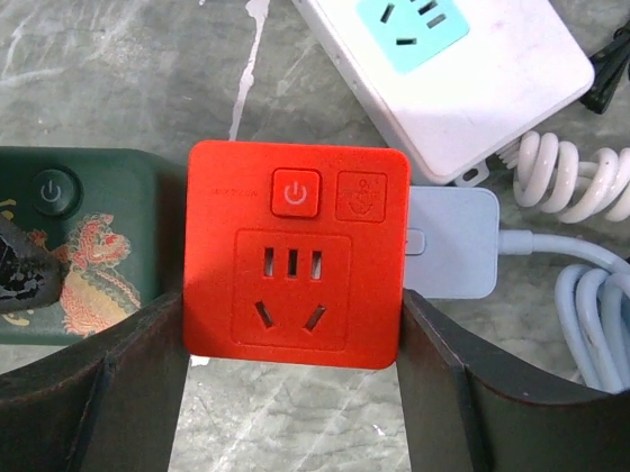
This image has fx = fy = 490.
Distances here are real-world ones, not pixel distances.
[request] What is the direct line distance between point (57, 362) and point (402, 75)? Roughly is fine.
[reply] Approximately 15cm.
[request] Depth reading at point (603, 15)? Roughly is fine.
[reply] Roughly 22cm.
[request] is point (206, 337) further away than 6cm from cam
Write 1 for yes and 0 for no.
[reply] 1
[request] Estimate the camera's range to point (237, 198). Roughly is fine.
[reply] The depth is 13cm.
